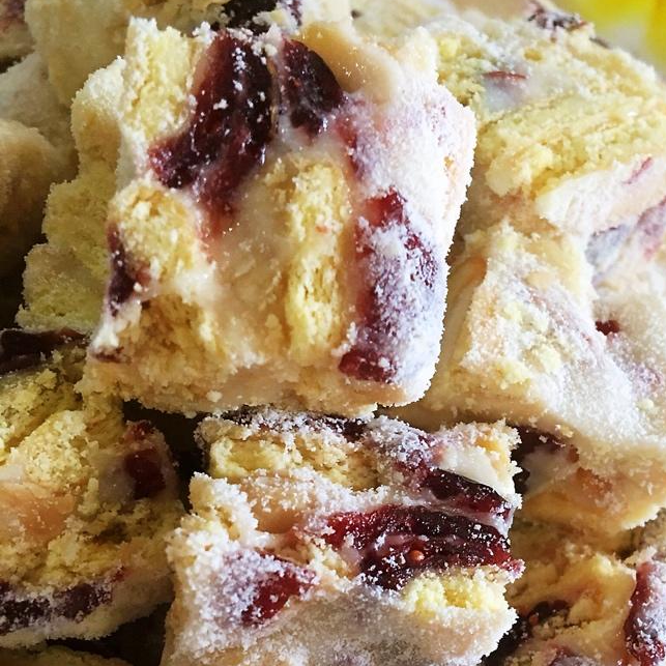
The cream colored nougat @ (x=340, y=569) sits 0.18 metres from the camera.
